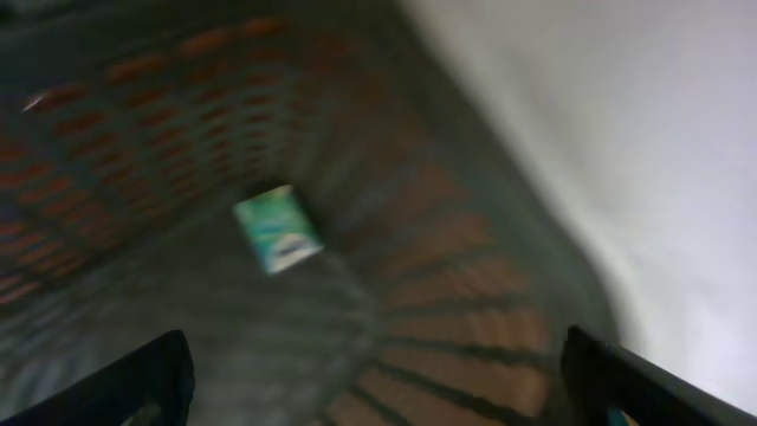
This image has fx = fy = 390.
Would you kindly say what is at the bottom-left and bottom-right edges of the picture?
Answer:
Those dark shapes appear to be the fingers of the gripper.
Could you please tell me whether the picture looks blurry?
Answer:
Yes, the picture looks quite blurry.
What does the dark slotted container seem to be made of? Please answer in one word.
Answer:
Plastic
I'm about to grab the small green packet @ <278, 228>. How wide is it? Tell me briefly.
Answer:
Around 6.2 centimeters, I'd say.
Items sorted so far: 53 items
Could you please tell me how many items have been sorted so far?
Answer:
53 items
